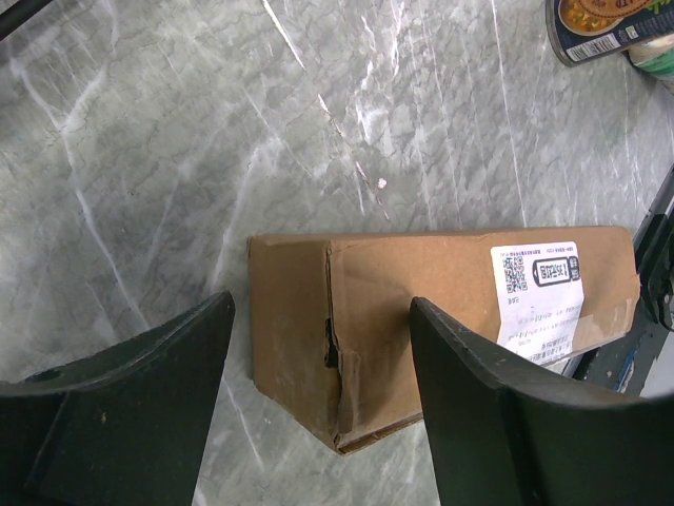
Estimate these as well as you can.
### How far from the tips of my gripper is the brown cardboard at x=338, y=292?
Around 0.015 metres

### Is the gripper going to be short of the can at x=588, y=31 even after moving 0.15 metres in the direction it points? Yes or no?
Yes

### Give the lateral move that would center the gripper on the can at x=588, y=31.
0.202 metres to the right

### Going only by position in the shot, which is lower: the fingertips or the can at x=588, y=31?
The fingertips

